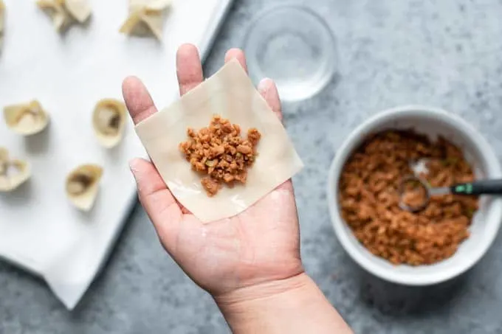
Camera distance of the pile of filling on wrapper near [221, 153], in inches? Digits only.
31.8
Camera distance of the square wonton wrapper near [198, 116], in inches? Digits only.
32.6
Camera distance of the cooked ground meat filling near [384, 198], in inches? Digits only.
35.3
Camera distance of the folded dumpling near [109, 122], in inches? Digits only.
36.1
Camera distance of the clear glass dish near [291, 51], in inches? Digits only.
37.4
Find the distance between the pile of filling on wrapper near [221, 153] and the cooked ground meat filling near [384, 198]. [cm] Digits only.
16.4
